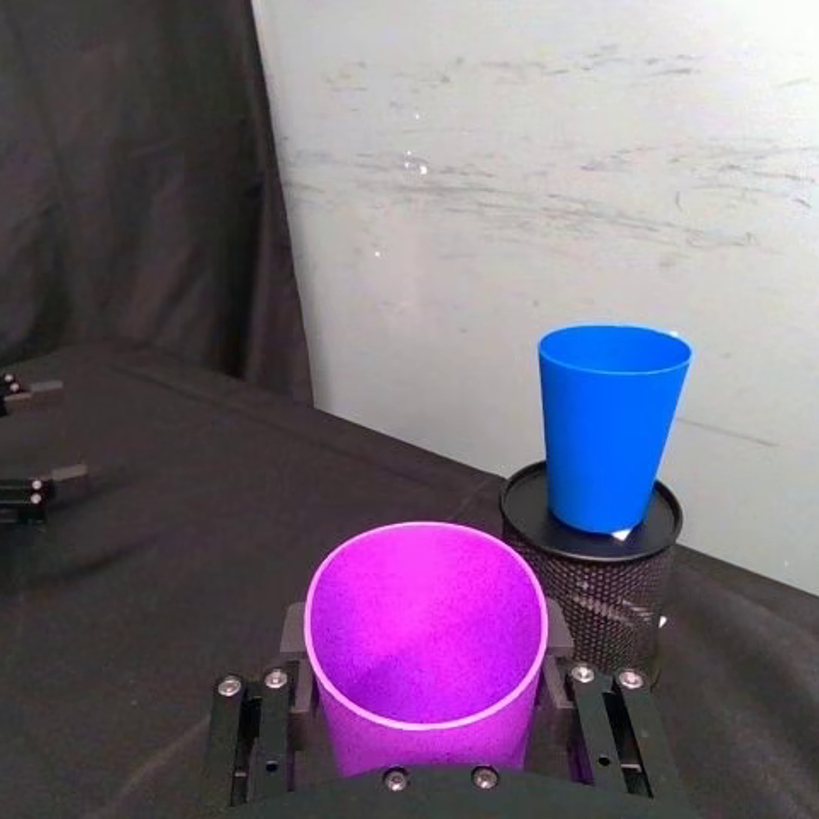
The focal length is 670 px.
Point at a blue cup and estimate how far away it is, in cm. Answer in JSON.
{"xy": [611, 376], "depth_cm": 26.1}
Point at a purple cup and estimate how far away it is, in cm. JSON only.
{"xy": [422, 613], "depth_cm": 17.3}
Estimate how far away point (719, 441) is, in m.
0.667
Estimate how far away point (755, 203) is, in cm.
56.8
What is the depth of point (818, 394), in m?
0.589
